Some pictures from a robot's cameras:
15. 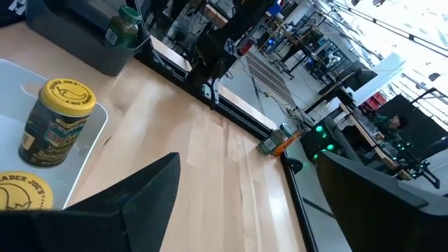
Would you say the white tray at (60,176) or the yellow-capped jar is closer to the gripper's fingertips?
yellow-capped jar
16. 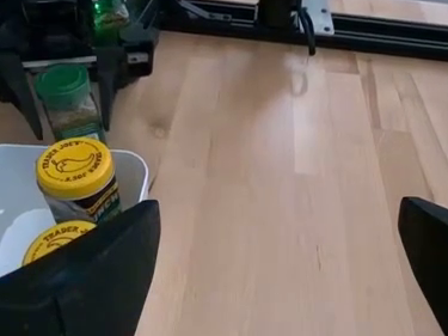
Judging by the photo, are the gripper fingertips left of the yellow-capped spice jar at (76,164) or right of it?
right
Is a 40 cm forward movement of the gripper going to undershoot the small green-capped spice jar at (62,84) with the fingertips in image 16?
no
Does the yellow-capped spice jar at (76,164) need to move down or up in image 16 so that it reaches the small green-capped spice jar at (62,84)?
up
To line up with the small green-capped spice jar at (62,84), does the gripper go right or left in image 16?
left
